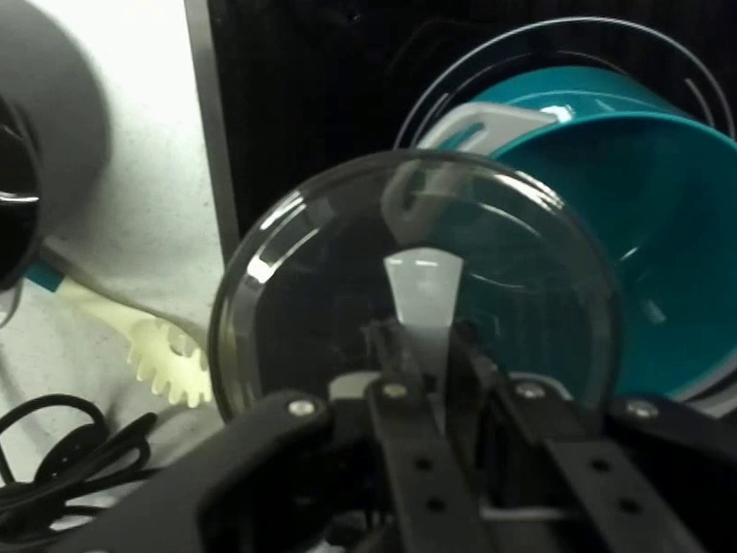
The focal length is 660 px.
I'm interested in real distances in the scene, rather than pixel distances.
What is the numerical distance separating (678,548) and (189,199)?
0.261 metres

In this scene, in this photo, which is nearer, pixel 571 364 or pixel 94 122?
pixel 571 364

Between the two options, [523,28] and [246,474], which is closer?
[246,474]

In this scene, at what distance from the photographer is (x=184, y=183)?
0.299 metres

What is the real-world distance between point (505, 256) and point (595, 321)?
0.093 ft

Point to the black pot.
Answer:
(65, 122)

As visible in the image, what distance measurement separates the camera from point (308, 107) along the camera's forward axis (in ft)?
0.916

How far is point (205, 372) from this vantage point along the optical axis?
329 mm

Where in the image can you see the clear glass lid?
[314,286]

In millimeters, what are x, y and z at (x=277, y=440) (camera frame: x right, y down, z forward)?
(-15, 27, 109)

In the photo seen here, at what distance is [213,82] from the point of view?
27.5 cm

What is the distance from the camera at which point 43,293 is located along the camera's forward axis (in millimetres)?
331

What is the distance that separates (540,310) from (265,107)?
0.527 ft

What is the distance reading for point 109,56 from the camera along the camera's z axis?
0.270 metres

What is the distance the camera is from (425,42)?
26.5cm

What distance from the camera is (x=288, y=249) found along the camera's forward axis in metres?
0.164

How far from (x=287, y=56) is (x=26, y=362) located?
227 mm

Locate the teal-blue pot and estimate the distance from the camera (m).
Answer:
(694,249), 0.259 m

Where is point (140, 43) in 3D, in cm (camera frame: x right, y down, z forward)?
(-9.4, -9.7, 26.7)

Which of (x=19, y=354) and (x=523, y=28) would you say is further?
(x=19, y=354)

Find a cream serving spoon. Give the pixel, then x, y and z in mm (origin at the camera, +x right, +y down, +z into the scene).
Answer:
(160,350), at (-109, 39, 337)
